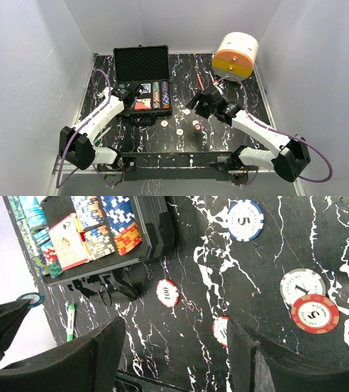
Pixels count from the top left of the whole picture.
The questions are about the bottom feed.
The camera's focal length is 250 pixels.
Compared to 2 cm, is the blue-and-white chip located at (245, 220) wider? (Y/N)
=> Y
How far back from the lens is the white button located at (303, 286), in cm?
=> Somewhere near 22.4 cm.
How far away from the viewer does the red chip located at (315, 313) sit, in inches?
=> About 8.7 in.
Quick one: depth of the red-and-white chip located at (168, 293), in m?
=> 0.337 m or so.
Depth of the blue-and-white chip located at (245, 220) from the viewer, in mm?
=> Maybe 238 mm.
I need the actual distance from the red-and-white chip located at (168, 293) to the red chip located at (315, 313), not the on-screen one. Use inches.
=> Somewhere around 7.3 in.
